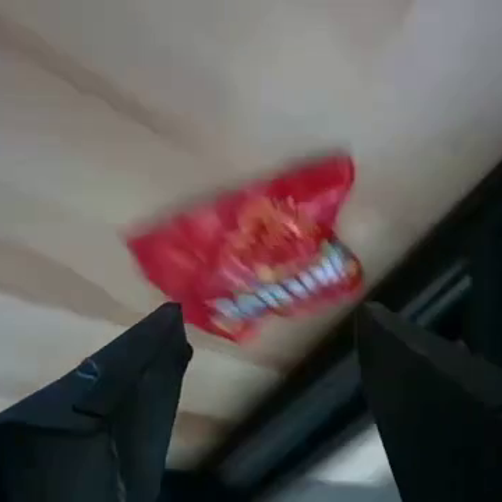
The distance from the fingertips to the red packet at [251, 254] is 6.7 cm.
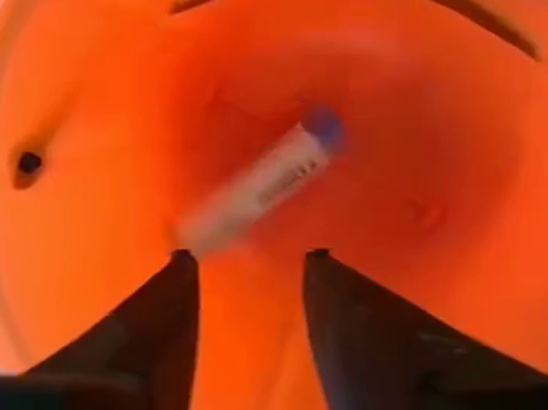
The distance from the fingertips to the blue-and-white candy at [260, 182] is 11.9 cm.
